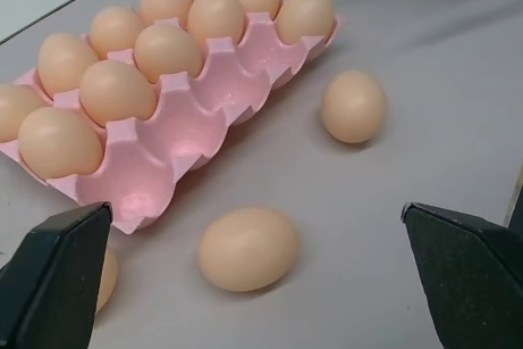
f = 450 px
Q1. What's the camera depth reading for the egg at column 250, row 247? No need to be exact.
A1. 19 centimetres from the camera.

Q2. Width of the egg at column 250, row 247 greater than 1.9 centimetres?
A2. Yes.

